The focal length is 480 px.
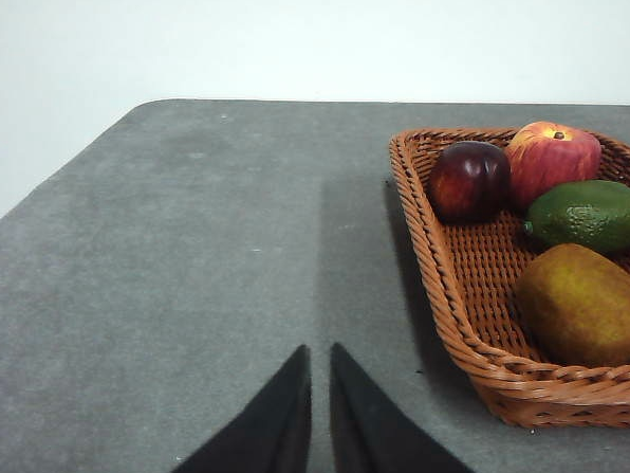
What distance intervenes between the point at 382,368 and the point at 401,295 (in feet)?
0.227

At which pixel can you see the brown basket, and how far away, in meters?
(450, 316), 0.218 meters

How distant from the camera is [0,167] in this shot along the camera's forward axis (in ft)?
2.510

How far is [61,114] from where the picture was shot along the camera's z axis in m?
0.727

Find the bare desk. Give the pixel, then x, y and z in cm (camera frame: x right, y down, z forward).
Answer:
(186, 265), at (-9.7, 2.2, 36.2)

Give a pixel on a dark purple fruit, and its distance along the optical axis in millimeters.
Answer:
(469, 181), 357 millimeters

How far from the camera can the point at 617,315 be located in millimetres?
237

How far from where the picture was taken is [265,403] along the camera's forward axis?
0.091 meters

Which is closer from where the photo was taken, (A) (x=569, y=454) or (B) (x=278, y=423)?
(B) (x=278, y=423)

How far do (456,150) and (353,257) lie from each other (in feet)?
0.376

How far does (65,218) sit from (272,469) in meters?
0.410

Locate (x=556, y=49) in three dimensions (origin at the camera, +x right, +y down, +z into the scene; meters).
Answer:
(0.336, -0.260, 0.671)

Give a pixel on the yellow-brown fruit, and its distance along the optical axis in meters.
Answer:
(584, 303), 0.244 meters

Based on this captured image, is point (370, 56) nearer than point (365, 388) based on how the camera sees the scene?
No

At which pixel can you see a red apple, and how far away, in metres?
(552,157), 0.356 metres

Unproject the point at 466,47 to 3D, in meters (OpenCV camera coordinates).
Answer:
(0.211, -0.264, 0.673)

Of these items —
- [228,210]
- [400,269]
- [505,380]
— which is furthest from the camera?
[228,210]

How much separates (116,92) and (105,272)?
452 millimetres

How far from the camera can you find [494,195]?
0.367 meters

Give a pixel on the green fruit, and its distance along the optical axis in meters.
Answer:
(588, 213), 0.317 meters

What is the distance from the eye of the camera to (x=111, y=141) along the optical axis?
1.904 feet

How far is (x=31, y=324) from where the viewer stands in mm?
307

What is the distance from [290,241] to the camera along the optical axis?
390 millimetres
